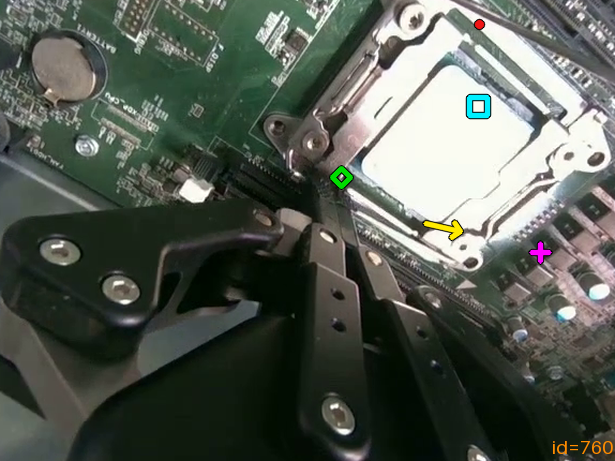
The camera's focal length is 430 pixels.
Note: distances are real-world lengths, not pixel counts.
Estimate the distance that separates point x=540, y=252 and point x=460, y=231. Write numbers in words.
four centimetres

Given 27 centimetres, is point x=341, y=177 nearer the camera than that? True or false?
true

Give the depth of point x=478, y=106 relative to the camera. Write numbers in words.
thirteen centimetres

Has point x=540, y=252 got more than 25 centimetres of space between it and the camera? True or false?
false

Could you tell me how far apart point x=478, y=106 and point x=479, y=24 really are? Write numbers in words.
two centimetres

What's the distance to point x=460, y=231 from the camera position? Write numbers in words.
sixteen centimetres

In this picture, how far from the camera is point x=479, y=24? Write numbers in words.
twelve centimetres

